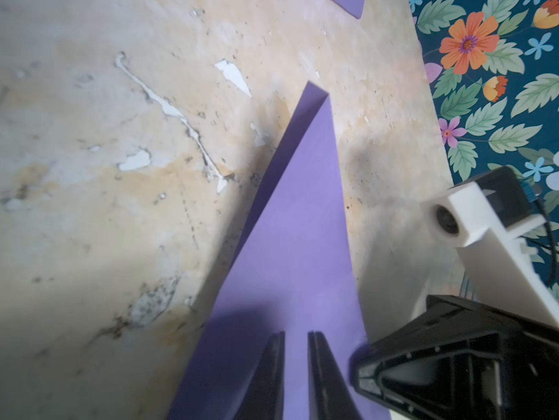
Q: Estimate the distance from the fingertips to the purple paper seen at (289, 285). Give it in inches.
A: 1.0 inches
